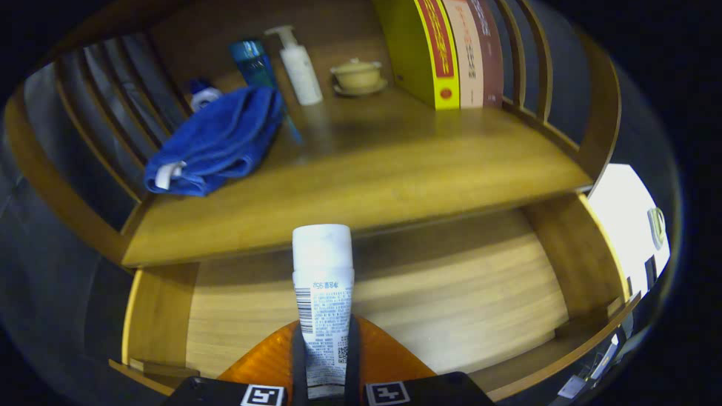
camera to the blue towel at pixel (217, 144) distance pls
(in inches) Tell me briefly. Measured from the camera, the blue towel at pixel (217, 144) is 8.8 inches away.
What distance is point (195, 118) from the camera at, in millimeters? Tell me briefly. The distance between the lens and point (195, 118) is 251 millimeters.
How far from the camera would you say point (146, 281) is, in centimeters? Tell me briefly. The estimated depth of point (146, 281) from the camera is 18.0 centimeters.
